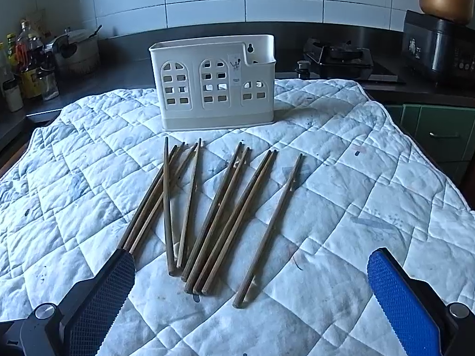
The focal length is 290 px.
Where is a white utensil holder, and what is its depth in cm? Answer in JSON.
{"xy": [213, 85], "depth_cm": 43.2}
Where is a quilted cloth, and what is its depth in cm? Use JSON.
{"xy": [343, 180], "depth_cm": 34.7}
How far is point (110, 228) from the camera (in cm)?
28.7
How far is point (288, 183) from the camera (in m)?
0.34
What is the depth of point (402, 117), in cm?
75.9
